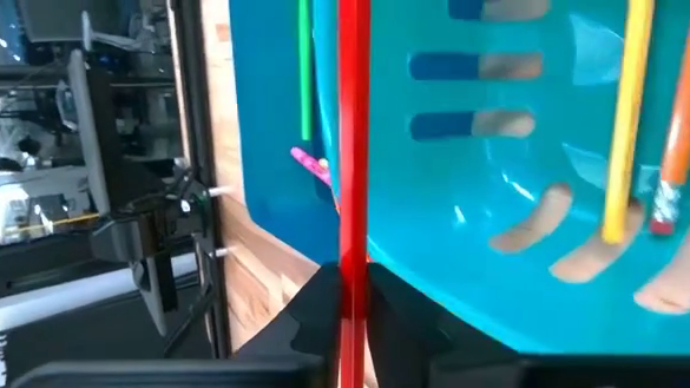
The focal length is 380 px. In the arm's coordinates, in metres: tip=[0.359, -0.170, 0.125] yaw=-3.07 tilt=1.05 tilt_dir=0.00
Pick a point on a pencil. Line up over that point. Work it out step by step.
Pencil: at (636, 57)
Where the gripper would land: (594, 212)
Gap right in the picture ≈ 0.006 m
Gap up in the picture ≈ 0.065 m
Picture right, in the arm's axes = (cos(yaw), sin(yaw)) = (cos(-3.07), sin(-3.07)) = (-0.997, -0.072)
Picture up, in the arm's axes = (-sin(yaw), cos(yaw)) = (0.072, -0.997)
Move = gap right · picture right + gap up · picture up = 0.006 · (-0.997, -0.072) + 0.065 · (0.072, -0.997) = (-0.001, -0.065) m
Target = tip + move = (0.359, -0.170) + (-0.001, -0.065) = (0.358, -0.235) m
Distance to move = √((-0.001)² + (-0.065)²) = 0.065 m
Already lined up (within 0.02 m)? 0.065 ≥ 0.02, so no
